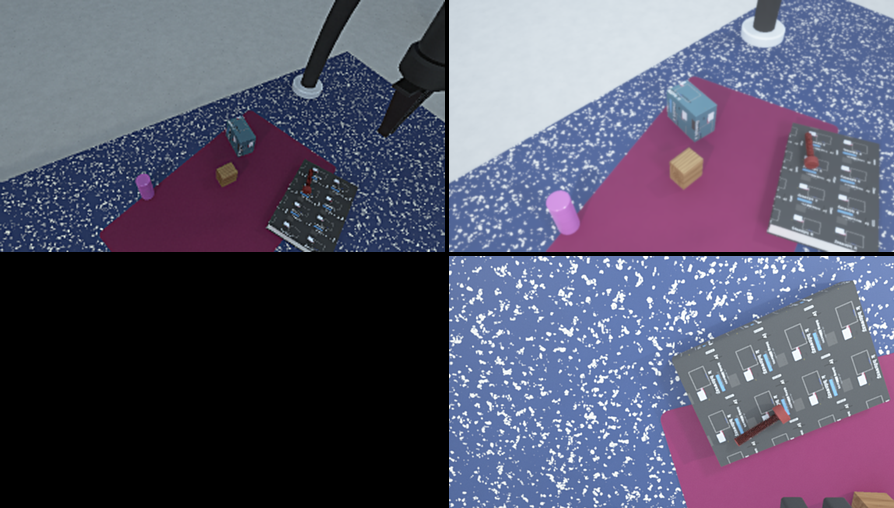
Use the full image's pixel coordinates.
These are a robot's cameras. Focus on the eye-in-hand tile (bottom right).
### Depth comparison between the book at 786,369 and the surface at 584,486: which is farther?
surface at 584,486

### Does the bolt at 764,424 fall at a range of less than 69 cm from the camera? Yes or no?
yes

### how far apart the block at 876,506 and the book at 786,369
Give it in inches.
7.5

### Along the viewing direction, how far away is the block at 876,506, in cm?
34.8

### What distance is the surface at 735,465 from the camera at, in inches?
14.7

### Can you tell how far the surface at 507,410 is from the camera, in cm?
36.8

